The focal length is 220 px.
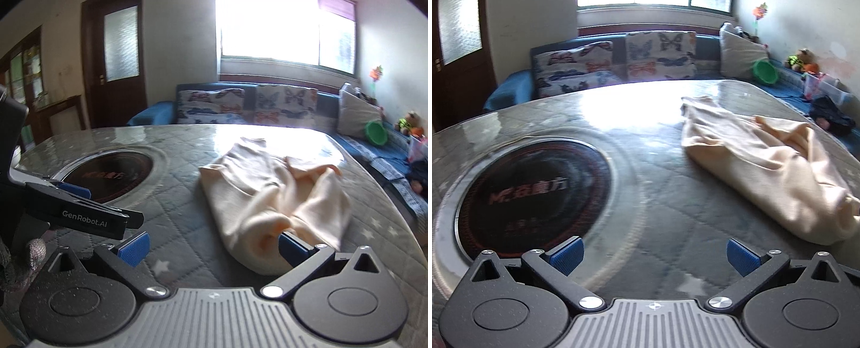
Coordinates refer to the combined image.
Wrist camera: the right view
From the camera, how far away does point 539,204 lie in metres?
0.242

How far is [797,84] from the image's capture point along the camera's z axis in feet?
5.278

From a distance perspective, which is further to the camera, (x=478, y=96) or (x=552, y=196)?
(x=478, y=96)

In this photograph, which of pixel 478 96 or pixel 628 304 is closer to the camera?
pixel 628 304

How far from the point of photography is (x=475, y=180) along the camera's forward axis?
27.4 cm

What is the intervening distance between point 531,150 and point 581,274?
23.7 cm

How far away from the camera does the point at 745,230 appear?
0.204 meters

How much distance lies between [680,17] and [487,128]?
261.3 cm

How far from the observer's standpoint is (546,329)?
0.149 feet

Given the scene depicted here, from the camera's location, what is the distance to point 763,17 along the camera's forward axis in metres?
1.892

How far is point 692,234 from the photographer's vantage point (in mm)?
205

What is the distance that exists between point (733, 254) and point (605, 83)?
1566 millimetres

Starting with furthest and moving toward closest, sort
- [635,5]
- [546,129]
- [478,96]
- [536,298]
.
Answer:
[635,5] → [478,96] → [546,129] → [536,298]

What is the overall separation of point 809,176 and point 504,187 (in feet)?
1.251

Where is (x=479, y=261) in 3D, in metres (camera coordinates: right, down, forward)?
(-0.076, 0.038, 0.073)

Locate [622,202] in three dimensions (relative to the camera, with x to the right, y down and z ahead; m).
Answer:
(-0.026, 0.031, 0.240)

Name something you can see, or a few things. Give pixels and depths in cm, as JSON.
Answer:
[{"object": "round quilted table", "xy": [654, 191], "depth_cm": 25.2}, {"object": "cream garment", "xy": [759, 157], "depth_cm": 26.3}, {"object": "black round cooktop", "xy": [534, 196], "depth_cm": 25.1}, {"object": "blue sofa", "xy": [510, 91], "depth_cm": 101.7}, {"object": "green bowl", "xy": [765, 72], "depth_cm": 169.4}]

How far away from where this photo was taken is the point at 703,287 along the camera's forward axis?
0.536 ft
